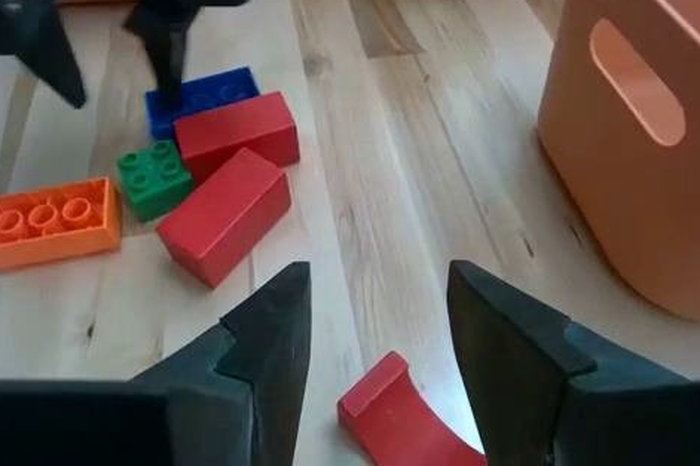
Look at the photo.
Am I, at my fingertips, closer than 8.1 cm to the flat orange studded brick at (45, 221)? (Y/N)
N

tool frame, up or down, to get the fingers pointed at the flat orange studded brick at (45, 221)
down

